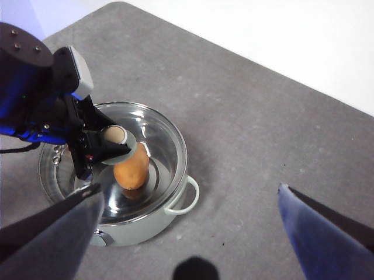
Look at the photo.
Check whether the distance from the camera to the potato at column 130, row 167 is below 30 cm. No
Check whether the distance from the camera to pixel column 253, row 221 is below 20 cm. No
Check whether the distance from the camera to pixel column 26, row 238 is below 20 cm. Yes
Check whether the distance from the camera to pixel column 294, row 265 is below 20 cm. No
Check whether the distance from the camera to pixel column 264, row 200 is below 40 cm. No
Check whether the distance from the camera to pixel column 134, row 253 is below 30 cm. No
